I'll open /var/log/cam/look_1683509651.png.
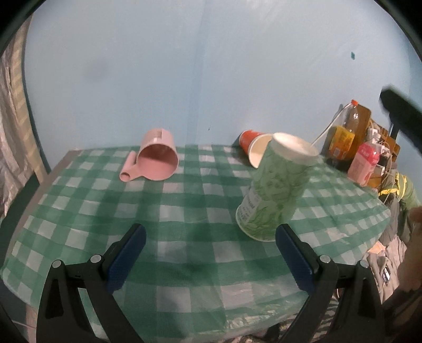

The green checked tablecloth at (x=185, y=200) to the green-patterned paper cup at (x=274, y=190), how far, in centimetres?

14.1 centimeters.

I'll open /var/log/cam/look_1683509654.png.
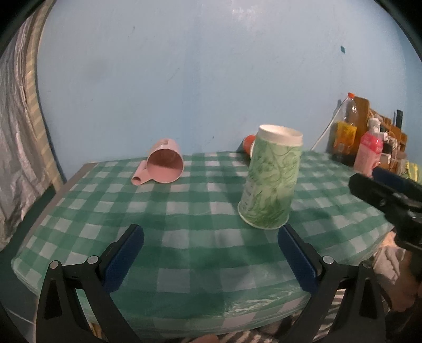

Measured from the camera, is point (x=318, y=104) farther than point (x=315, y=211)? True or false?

True.

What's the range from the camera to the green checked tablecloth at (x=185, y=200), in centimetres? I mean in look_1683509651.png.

25.4 centimeters.

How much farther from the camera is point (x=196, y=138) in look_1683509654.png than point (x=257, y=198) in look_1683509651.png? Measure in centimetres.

25.2 centimeters.

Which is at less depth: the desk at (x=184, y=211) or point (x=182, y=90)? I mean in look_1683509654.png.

The desk at (x=184, y=211).

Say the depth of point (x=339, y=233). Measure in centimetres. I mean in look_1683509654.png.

19.0 centimeters.

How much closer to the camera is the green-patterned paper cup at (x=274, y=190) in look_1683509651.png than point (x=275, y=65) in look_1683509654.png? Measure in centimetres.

19.1 centimeters.

